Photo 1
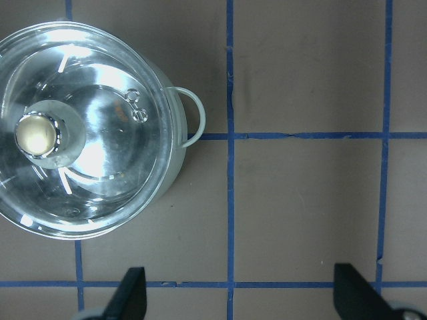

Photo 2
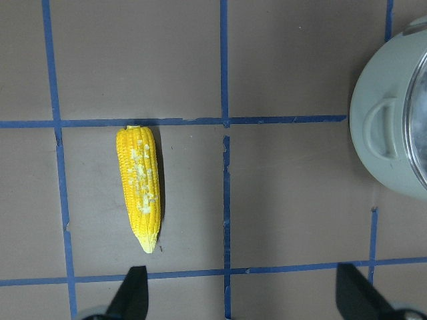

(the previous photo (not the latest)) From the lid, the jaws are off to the right as seen in the photo.
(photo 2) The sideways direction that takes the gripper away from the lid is left.
